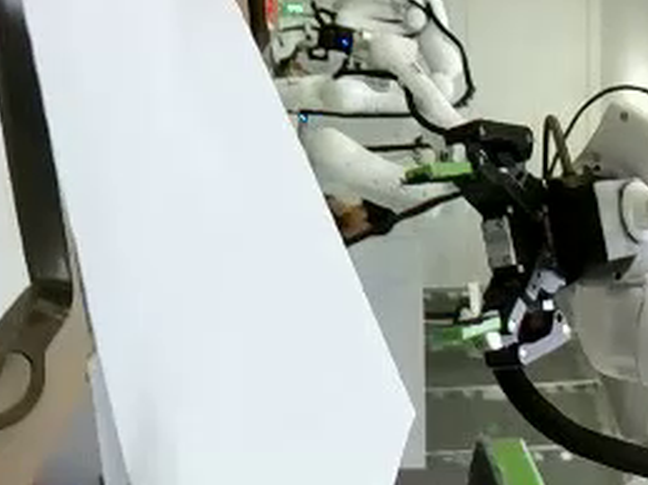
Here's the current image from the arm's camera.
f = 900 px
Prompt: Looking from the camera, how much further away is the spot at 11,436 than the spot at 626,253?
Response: ~0.172 metres

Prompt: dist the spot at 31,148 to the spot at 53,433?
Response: ~0.278 metres

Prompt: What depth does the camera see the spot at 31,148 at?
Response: ~0.741 metres

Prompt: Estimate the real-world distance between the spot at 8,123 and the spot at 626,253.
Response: ~0.498 metres

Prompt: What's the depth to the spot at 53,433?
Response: ~0.822 metres

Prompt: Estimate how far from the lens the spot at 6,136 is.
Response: ~0.718 metres

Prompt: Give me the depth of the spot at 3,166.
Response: ~0.716 metres

